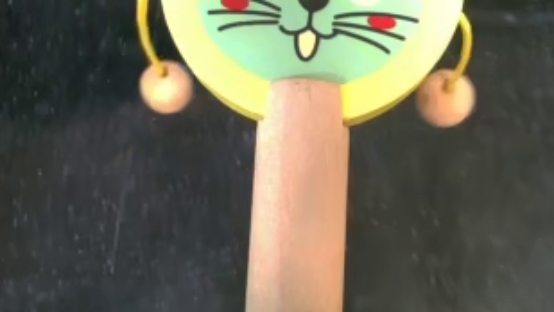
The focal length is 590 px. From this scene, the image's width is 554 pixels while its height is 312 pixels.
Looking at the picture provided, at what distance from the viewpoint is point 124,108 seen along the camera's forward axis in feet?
0.820

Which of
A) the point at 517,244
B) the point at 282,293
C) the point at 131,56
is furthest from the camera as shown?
the point at 131,56

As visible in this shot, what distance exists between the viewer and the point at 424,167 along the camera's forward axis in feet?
0.774

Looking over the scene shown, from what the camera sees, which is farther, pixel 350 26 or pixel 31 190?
pixel 31 190

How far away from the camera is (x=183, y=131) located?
9.67 inches

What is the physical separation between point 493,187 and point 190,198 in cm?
12.2

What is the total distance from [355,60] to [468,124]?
161mm

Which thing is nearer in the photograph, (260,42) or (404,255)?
(260,42)

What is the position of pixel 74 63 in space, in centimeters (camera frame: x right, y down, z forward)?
(-8.8, -4.0, 25.7)

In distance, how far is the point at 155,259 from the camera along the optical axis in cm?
23.3

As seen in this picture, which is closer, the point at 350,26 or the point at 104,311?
the point at 350,26

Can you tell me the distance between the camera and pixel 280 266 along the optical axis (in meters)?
0.087

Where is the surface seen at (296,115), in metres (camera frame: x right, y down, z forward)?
(0.003, -0.006, 0.092)

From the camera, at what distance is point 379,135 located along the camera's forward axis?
0.241 metres

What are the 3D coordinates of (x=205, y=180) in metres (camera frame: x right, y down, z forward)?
(-0.029, 0.010, 0.240)

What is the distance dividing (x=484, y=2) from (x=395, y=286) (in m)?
0.128

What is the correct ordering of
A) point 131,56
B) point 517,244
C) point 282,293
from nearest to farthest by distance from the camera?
point 282,293
point 517,244
point 131,56

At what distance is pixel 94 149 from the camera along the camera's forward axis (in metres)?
0.246

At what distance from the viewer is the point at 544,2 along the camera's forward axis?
0.251 meters

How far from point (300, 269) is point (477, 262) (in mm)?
159

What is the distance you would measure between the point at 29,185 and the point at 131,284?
0.198 feet

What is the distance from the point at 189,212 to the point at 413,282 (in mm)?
92

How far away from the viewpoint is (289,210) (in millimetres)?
89
